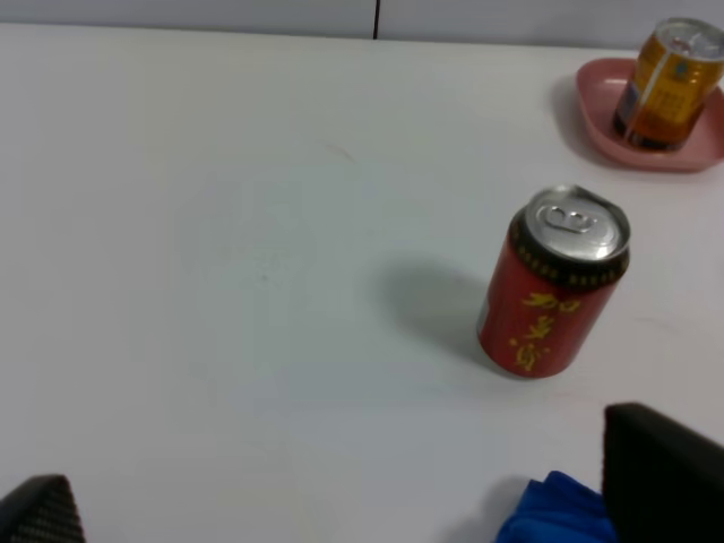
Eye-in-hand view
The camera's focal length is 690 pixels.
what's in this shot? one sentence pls A red drink can stands on a white surface, with an orange-gold can in a pink dish behind it and something blue and crumpled near the dark gripper at the bottom.
Going by depth from the camera, is the spot at pixel 402,255 the nearer one relative to the spot at pixel 578,221? No
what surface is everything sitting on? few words a white tabletop
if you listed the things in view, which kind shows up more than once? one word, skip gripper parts cans
What's the length of the vector from the plate at pixel 594,95 to the spot at pixel 544,109? Report lengths in centimeters. ~5.8 centimeters
Looking at this photo, is the red can at pixel 554,289 or the spot at pixel 544,109 farther from where the picture was taken? The spot at pixel 544,109
